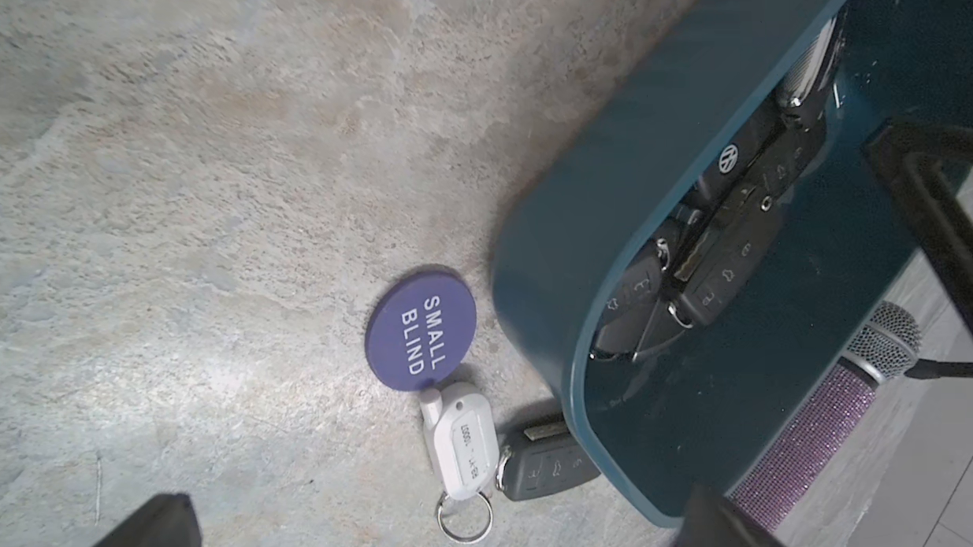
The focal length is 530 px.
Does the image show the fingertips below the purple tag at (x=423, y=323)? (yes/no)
yes
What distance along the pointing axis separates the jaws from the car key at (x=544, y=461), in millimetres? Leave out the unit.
108
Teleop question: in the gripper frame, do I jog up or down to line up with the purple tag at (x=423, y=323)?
down
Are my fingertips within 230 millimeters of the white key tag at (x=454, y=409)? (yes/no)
yes
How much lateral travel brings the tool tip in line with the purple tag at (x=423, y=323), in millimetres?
8 left
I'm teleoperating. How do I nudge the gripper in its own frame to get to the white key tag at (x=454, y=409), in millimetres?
5 right; 74 down; 94 forward
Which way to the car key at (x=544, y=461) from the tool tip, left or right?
right
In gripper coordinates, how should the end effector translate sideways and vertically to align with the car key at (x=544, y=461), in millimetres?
47 right; 119 down
